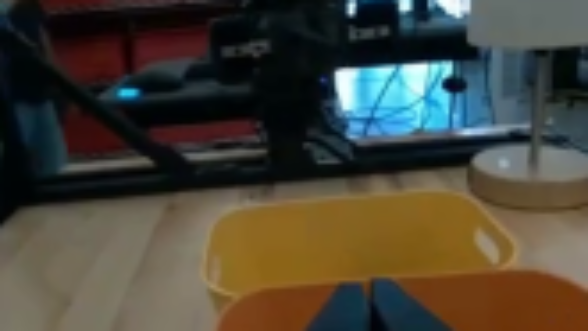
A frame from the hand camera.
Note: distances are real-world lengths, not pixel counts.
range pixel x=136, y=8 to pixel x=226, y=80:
220.6 centimetres.
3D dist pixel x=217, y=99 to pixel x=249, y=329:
77.9 centimetres.
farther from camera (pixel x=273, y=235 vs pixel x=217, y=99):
Pixel x=217, y=99.
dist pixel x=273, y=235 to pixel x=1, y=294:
26.9 centimetres.
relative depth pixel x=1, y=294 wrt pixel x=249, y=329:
20.2 centimetres.
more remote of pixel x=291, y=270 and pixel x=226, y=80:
Pixel x=226, y=80.
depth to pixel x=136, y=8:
258.4 centimetres.
